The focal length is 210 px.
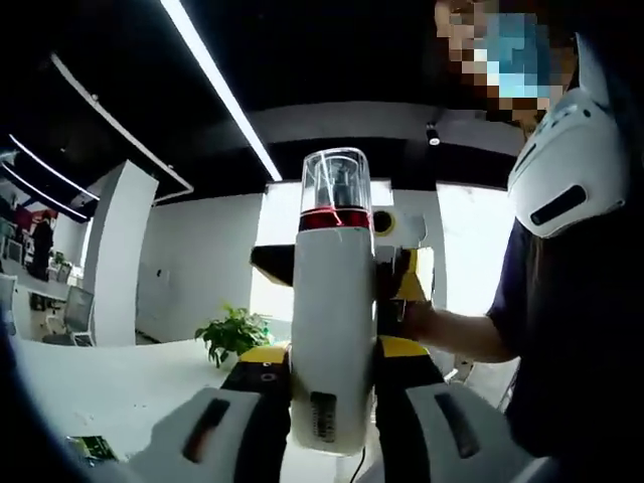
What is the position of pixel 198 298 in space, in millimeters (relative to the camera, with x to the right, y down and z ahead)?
(-1771, 791, 2502)

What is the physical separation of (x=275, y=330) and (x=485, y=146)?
3.465 m

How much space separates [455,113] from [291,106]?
5.416 feet

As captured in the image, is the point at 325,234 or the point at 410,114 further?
the point at 410,114

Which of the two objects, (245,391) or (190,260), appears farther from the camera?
(190,260)

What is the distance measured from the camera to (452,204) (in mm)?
2543

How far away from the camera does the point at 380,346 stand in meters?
0.095

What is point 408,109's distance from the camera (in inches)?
65.31

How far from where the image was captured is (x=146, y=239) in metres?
2.846

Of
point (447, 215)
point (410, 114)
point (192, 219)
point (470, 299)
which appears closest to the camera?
point (410, 114)

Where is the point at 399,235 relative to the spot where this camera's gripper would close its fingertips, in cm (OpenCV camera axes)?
(7.5, -5.6, 7.5)

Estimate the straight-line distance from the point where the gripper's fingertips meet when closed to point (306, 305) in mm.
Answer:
45

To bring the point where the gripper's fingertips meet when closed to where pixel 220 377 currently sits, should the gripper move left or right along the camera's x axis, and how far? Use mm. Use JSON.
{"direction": "left", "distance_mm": 489}

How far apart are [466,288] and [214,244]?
3448mm

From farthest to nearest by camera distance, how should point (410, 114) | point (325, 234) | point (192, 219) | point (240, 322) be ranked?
point (192, 219)
point (410, 114)
point (240, 322)
point (325, 234)

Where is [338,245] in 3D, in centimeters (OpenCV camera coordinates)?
(0.5, 0.1, 8.8)

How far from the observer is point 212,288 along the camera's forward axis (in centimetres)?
253.9

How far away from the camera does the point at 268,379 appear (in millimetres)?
72

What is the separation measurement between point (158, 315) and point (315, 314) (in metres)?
3.716

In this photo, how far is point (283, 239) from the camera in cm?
270.4

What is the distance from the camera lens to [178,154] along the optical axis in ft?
7.391

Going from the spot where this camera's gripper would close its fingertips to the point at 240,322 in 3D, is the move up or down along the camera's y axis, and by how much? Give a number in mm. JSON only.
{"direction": "down", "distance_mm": 366}

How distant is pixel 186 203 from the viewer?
9.828ft

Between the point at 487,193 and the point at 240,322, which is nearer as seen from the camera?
the point at 240,322

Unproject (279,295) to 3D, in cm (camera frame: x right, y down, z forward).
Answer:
(-57.2, 66.0, 250.6)

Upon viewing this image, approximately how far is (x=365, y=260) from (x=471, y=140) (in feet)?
8.999

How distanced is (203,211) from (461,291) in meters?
3.834
